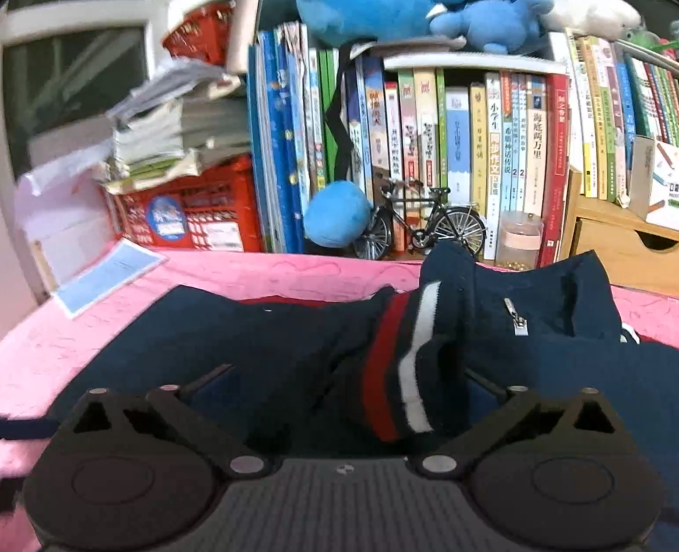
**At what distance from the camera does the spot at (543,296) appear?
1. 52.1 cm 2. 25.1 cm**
2

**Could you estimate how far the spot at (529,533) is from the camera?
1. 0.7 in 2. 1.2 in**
2

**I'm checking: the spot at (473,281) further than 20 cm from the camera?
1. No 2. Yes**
2

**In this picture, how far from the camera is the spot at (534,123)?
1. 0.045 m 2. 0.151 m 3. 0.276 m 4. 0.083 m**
3

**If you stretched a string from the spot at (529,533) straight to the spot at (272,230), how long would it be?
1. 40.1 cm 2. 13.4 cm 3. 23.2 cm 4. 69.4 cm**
1

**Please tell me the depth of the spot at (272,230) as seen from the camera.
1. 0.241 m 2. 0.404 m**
2

